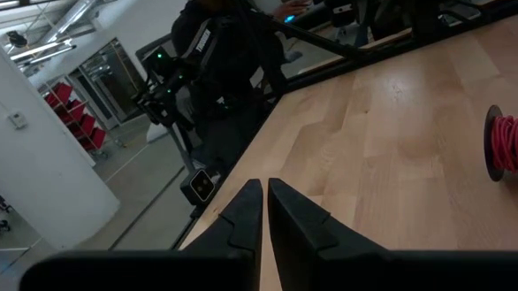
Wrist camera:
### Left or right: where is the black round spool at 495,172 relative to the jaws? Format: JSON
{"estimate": "right"}

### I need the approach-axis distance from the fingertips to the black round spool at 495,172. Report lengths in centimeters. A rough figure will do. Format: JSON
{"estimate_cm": 14}

